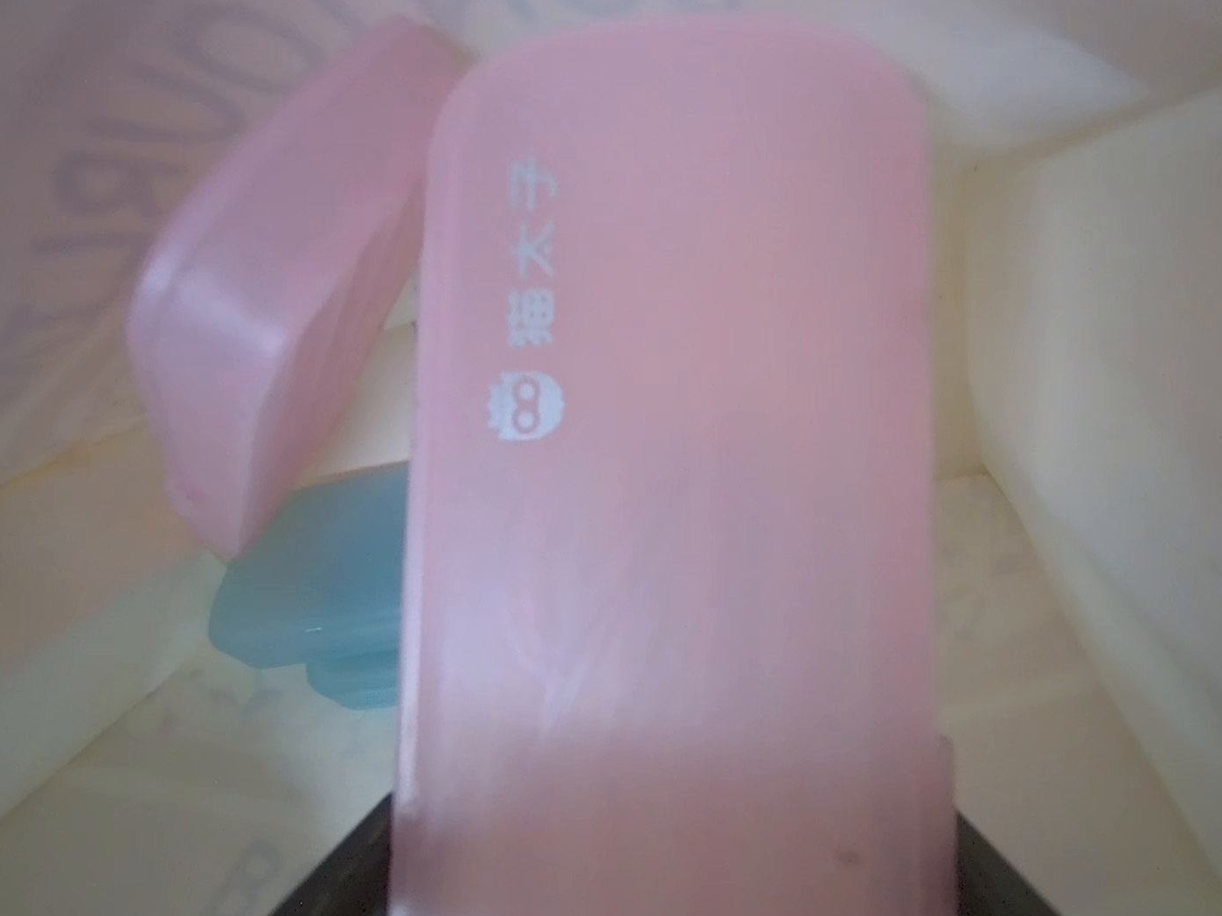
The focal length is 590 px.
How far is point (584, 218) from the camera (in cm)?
7.8
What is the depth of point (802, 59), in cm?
7.9
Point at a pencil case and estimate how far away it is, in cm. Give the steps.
Pixel: (669, 508)
Edge pixels: (408, 516), (934, 516)
Span in pixels = 934 − 408 = 526 px
Physical span ≈ 7.0 cm
Depth = focal length × physical span / span in pixels = 590 × 7.0 / 526 = 7.9 cm
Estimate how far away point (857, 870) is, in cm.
7.0
